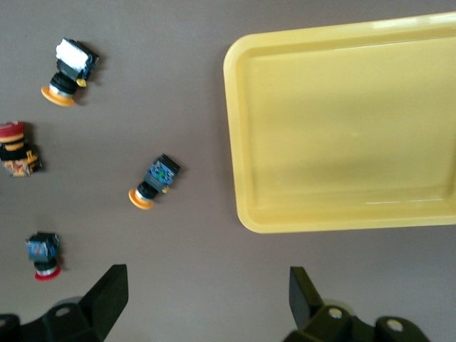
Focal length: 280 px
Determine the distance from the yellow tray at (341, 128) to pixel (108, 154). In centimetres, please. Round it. 33 cm.
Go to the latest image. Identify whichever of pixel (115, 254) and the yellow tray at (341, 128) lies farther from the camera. Pixel (115, 254).
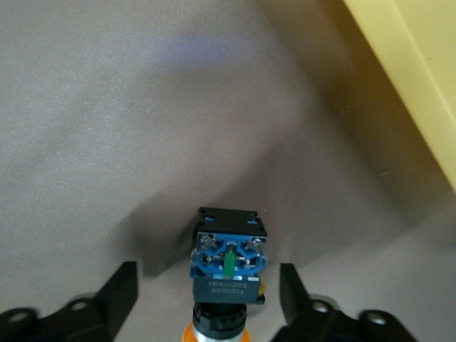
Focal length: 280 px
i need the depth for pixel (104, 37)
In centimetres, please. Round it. 12 cm.
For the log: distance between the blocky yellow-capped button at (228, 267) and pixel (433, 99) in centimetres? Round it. 11 cm.
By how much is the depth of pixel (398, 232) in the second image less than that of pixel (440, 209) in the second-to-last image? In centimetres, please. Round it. 23 cm.
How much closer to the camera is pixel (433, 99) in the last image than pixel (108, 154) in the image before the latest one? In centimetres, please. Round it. 29 cm.
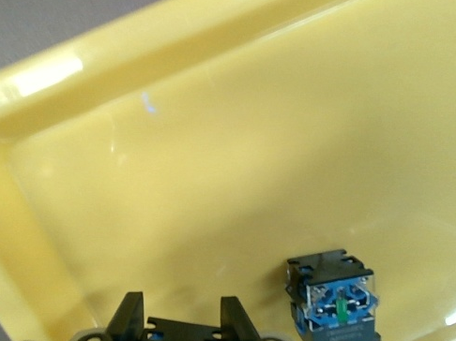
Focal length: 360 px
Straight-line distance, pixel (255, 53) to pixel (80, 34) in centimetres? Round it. 8 cm.
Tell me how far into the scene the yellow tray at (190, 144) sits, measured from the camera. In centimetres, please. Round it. 17 cm.
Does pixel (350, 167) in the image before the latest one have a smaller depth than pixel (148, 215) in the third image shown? Yes.
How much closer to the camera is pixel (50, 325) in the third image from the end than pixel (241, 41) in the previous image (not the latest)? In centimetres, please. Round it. 3 cm.
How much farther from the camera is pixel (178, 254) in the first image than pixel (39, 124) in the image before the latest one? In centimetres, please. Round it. 33 cm.
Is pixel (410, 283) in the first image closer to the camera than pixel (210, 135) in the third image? No.
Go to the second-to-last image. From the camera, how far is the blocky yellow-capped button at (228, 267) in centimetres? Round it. 13 cm.
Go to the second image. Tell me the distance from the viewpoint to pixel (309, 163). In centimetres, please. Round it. 15 cm.
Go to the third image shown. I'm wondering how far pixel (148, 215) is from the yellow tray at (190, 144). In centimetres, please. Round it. 4 cm.
